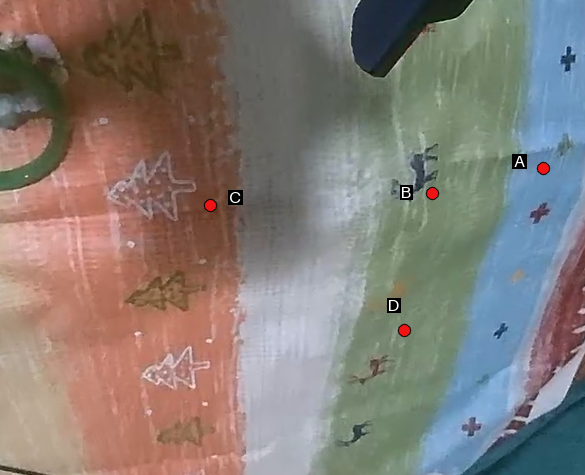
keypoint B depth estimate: 11.4 inches
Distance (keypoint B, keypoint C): 5.1 inches
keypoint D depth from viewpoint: 13.9 inches
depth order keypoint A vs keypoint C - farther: keypoint A
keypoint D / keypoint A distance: 5.8 inches
